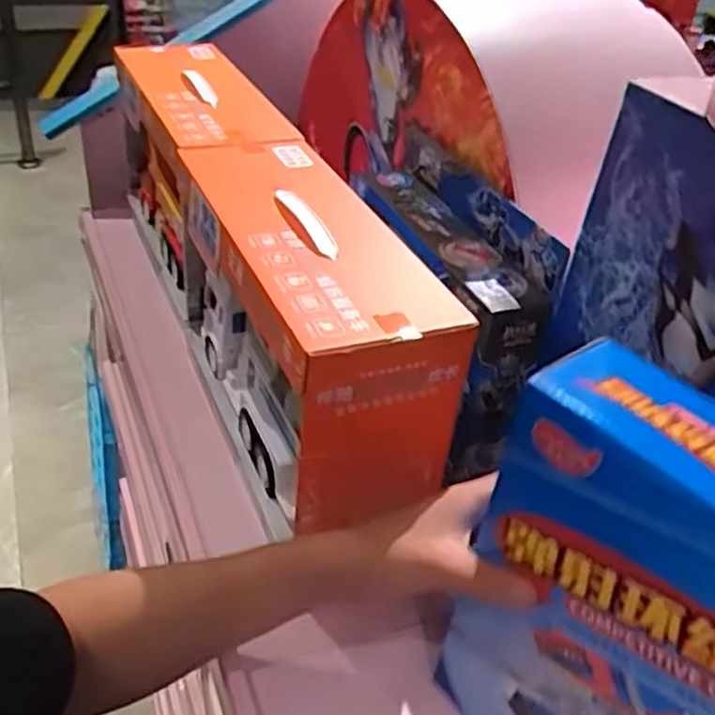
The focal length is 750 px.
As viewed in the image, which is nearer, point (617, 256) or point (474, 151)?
point (617, 256)

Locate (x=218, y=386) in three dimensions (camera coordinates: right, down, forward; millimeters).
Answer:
(-135, 28, 725)

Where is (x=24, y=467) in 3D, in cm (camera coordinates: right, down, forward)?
(-95.0, 31.5, 213.2)

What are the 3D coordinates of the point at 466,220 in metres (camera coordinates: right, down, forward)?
(0.099, -0.124, 0.679)

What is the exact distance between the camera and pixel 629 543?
1.152 ft

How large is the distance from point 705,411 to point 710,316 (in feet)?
0.443

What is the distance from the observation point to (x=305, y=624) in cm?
53.9

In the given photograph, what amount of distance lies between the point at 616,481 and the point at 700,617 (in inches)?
2.68

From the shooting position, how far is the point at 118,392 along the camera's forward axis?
1184 mm

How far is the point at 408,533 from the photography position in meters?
0.449

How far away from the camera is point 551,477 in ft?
1.235

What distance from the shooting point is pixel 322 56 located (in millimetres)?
1020

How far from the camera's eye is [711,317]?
474 millimetres

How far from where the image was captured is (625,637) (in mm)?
370

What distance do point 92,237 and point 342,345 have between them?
69.7cm

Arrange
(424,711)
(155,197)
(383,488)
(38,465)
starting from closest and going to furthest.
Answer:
(424,711) < (383,488) < (155,197) < (38,465)

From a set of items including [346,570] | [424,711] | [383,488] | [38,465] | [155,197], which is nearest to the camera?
[346,570]

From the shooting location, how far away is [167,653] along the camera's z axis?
48.5 centimetres

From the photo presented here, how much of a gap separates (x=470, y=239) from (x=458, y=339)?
193 millimetres

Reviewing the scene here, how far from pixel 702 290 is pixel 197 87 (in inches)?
22.81

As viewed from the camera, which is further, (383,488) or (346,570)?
(383,488)

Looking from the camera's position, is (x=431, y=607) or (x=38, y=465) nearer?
(x=431, y=607)

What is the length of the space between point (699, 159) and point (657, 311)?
106mm
